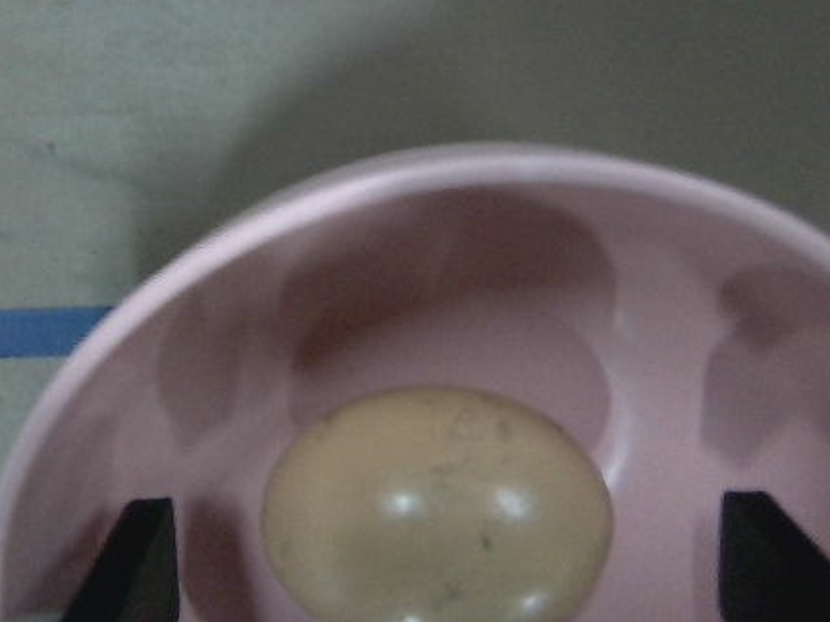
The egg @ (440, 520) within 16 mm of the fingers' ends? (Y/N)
N

